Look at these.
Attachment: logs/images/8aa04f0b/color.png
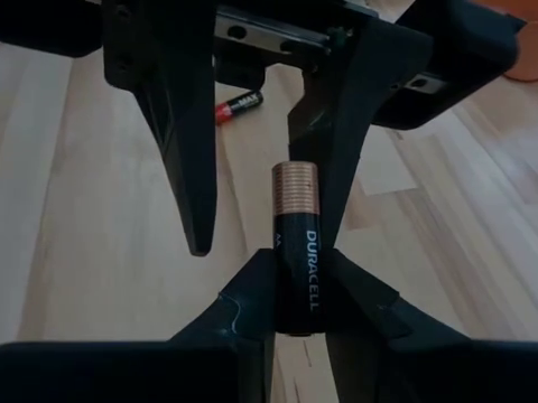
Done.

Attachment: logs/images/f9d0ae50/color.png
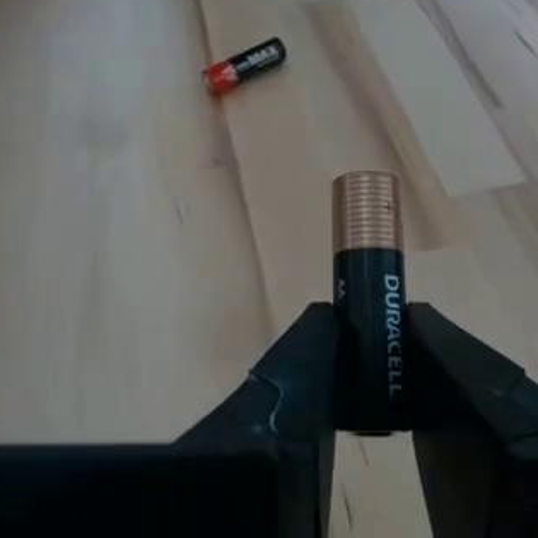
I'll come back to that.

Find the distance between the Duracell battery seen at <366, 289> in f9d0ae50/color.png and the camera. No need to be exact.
10 centimeters.
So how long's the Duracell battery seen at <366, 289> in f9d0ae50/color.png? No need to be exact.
It's about 5 centimeters long.
